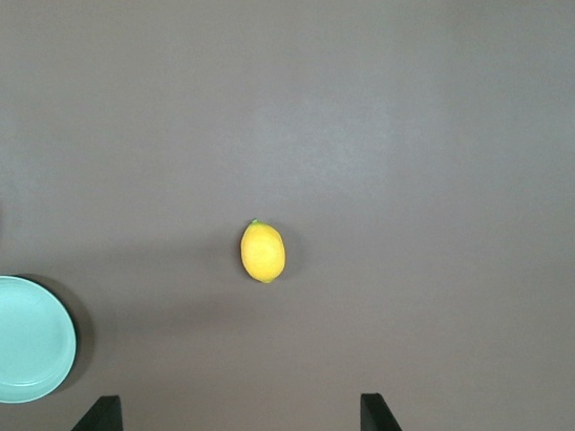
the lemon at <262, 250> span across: 6 cm
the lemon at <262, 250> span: 8 cm
